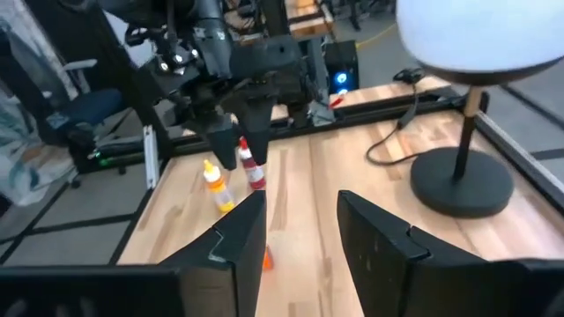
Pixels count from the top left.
(1) How big is the sideways gap from the hand to the yellow-tipped orange bottle, and which way, in cm? Round it.
Solution: left 13 centimetres
(2) how far till the fingertips are even with the yellow-tipped orange bottle
Report lengths in cm. Round it.
Solution: 38 centimetres
